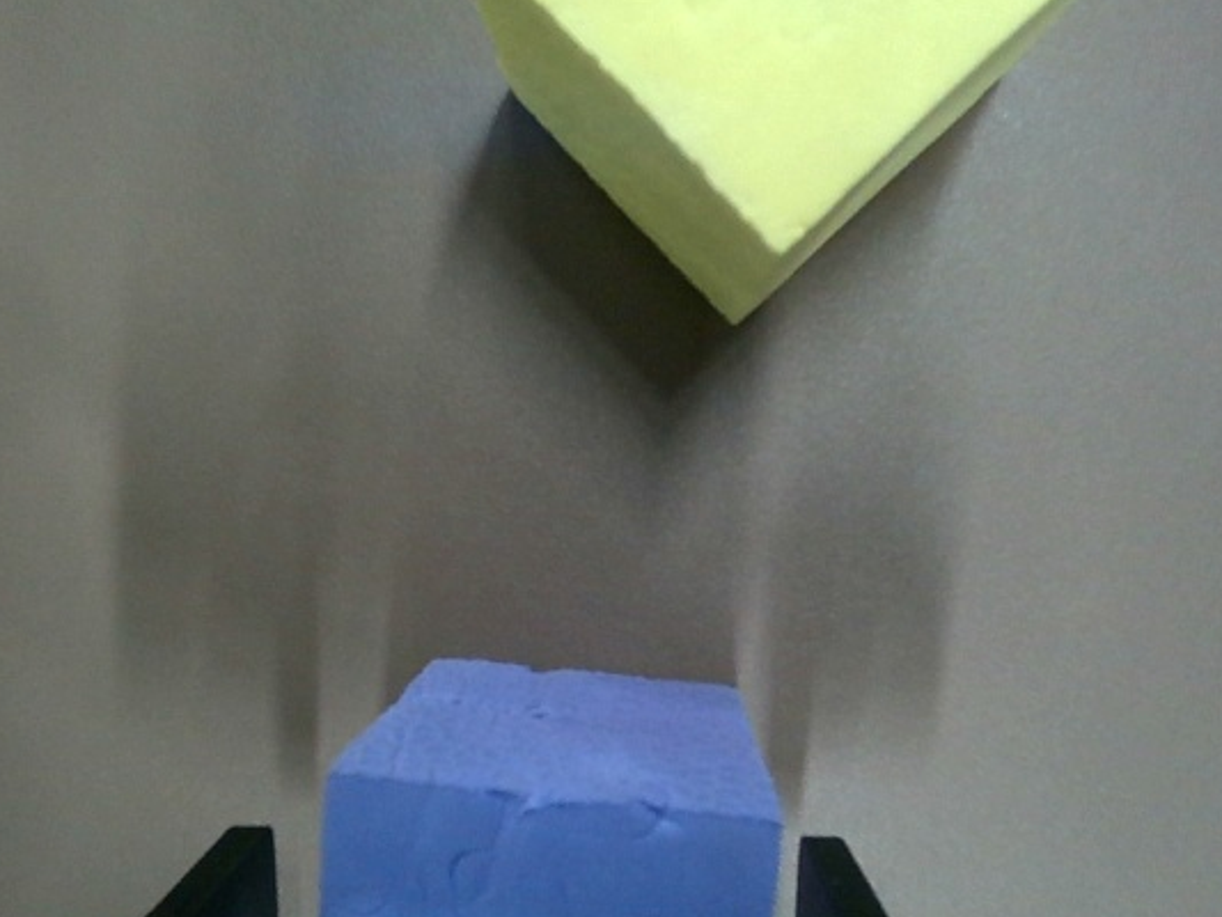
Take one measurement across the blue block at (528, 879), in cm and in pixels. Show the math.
Actual size: about 5.7 cm
Edge pixels: (324, 869), (773, 893)
Apparent size = sqrt((773 - 324)^2 + (893 - 869)^2) = 450 px
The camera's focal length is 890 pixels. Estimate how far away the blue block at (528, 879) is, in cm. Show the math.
Depth = focal length * actual size / apparent size = 890 * 5.7 / 450 = 11.3 cm
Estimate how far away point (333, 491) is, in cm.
16.8
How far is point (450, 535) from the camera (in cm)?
16.7
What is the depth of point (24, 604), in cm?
17.3
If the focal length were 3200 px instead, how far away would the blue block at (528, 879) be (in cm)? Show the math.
Depth = focal length * actual size / apparent size = 3200 * 5.7 / 450 = 40.5 cm
